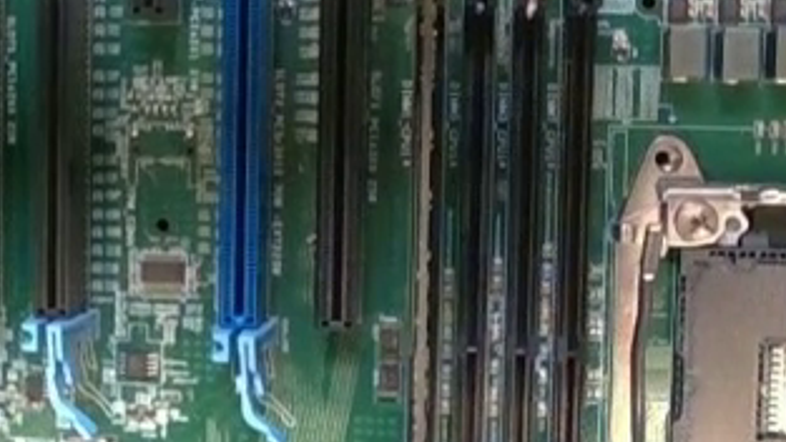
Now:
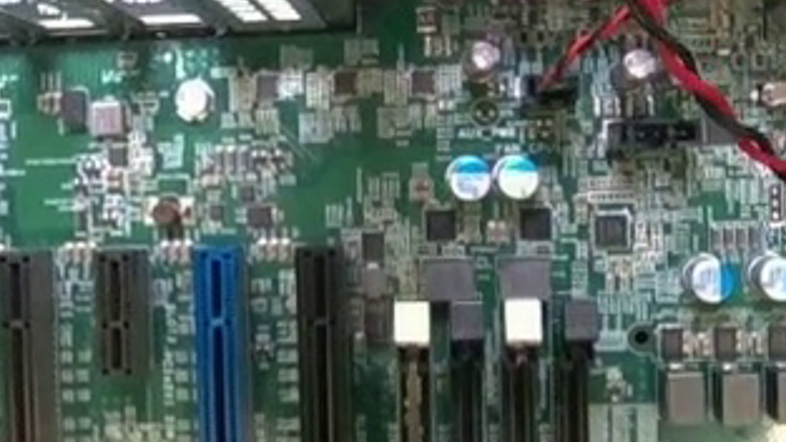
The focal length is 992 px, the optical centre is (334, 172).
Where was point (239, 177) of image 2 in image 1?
out of view
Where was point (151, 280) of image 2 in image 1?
out of view
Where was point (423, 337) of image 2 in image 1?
out of view
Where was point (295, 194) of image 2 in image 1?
out of view
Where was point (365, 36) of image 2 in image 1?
out of view
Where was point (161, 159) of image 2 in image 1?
out of view
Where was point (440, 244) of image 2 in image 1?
out of view
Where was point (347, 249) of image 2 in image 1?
out of view
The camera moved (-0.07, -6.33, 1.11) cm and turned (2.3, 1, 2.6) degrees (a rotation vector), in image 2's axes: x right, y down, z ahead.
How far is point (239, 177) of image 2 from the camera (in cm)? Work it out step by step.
Match in image 1: out of view, so can't triangulate
Depth ≈ 20.5 cm
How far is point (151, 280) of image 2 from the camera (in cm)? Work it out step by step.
Match in image 1: out of view, so can't triangulate
Depth ≈ 20.7 cm
